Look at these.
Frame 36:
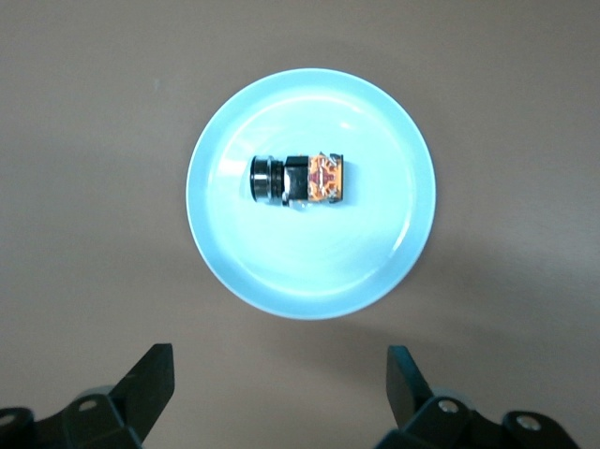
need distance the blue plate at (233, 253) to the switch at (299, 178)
8 centimetres
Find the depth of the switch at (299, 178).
26 centimetres
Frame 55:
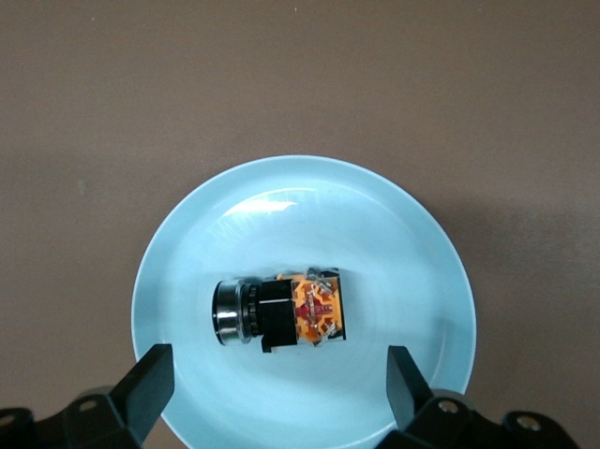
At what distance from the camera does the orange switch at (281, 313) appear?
18 centimetres
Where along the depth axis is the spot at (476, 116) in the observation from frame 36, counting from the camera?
27 centimetres
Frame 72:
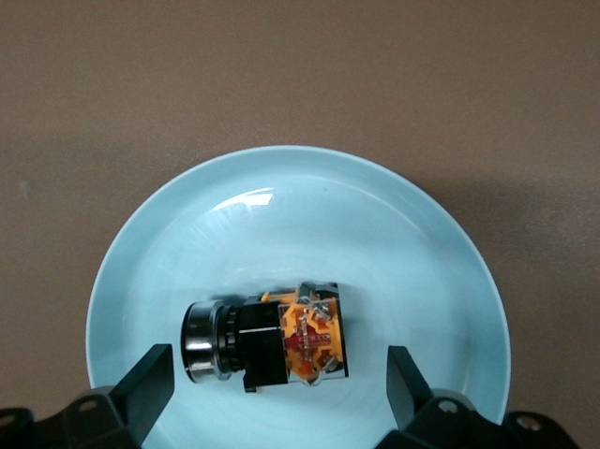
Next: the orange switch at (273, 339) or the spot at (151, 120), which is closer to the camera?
The orange switch at (273, 339)
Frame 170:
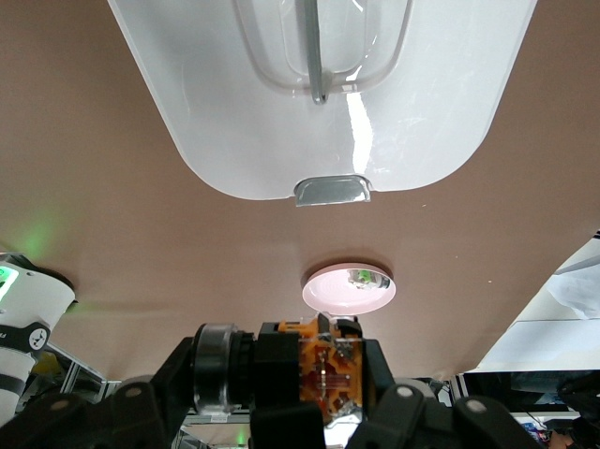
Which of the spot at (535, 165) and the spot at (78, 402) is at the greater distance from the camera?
The spot at (535, 165)
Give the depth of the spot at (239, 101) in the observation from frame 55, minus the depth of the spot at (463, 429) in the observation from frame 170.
11 centimetres
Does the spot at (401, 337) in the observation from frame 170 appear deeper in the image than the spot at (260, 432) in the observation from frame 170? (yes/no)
Yes
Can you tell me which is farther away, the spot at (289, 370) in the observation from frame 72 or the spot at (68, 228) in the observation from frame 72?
The spot at (68, 228) in the observation from frame 72
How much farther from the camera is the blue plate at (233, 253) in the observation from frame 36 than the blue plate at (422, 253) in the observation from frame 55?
9 centimetres
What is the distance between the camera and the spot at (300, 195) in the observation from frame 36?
26 centimetres
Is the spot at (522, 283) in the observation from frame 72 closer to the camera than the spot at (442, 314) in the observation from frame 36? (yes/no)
Yes
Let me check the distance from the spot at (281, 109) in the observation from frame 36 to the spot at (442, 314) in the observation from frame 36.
20 centimetres
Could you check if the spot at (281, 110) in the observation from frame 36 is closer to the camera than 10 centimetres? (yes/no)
No
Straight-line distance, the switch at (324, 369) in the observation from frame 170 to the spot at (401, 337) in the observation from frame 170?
87 centimetres
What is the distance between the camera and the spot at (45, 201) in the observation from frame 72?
18 centimetres
